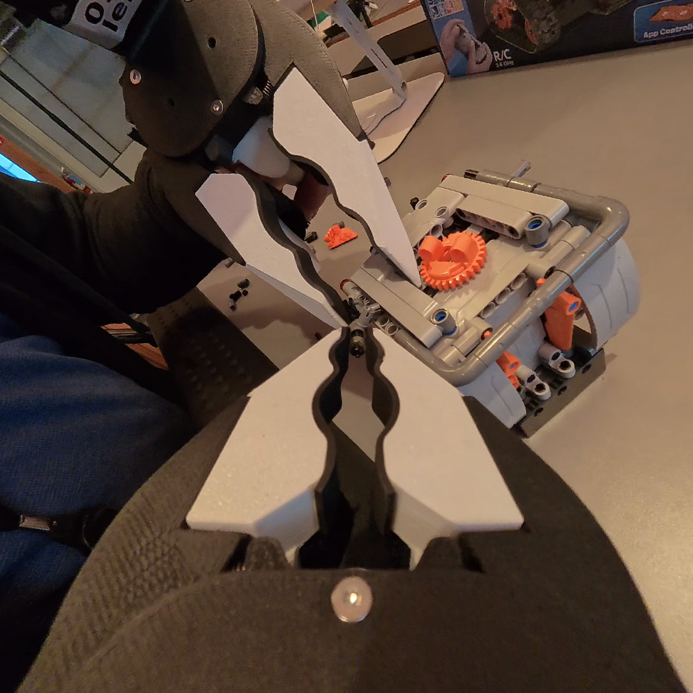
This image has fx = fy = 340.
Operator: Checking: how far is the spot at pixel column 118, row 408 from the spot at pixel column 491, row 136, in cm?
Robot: ~43.3 centimetres
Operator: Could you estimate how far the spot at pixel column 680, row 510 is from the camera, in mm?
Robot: ~140 millimetres
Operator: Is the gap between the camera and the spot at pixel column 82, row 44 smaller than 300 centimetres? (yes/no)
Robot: No
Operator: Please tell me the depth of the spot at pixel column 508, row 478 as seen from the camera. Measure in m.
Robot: ~0.069 metres
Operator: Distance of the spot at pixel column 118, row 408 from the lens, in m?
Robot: ~0.293 metres
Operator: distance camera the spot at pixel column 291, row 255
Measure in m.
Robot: ~0.162 metres
